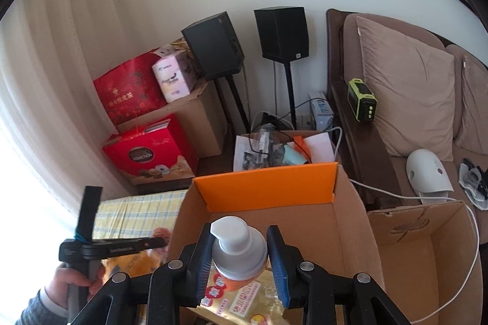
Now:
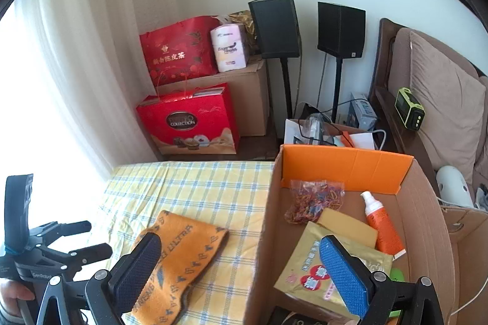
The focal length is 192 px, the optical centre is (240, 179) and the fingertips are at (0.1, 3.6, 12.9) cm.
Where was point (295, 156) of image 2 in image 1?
[210, 185]
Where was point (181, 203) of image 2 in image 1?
[136, 233]
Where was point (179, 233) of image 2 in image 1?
[132, 258]
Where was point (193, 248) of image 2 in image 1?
[142, 269]
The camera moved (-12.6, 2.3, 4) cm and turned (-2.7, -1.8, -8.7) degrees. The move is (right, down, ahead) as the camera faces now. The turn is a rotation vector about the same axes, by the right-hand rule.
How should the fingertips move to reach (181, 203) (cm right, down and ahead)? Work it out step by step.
Same point in image 1: (136, 233)
Lens distortion: too large to triangulate
Depth ~ 35.2 cm
Right of the camera ~ -11.1 cm
Down from the camera ~ 4.6 cm
Offset = (right, down, depth) - fingertips = (-11.1, 4.6, 35.2) - (0.1, 3.6, 12.9) = (-11.2, 1.0, 22.3) cm
Between the fingers? no
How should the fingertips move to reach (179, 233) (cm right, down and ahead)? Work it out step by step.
Same point in image 1: (132, 258)
Lens distortion: too large to triangulate
Depth ~ 28.9 cm
Right of the camera ~ -9.8 cm
Down from the camera ~ 8.6 cm
Offset = (right, down, depth) - fingertips = (-9.8, 8.6, 28.9) - (0.1, 3.6, 12.9) = (-9.9, 5.0, 16.0) cm
Between the fingers? no
